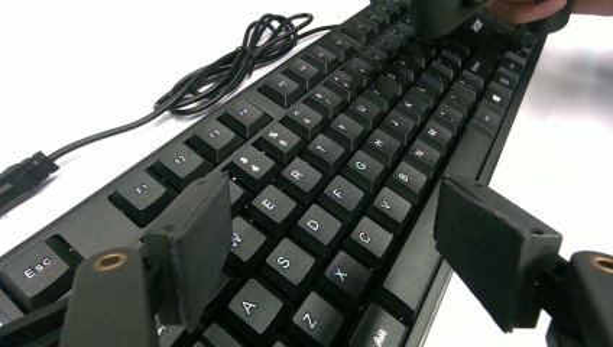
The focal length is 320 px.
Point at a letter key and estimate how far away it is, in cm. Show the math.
Location: (362, 166)
Opposite edges: (350, 161), (380, 182)
Span in pixels = sqrt((380 - 350)^2 + (182 - 161)^2) = 37 px
True span ≈ 1.6 cm
Depth = focal length * true span / span in pixels = 320 * 1.6 / 37 = 13.8 cm
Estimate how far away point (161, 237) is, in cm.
6.1
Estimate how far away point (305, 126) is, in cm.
15.1
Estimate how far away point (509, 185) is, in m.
0.178
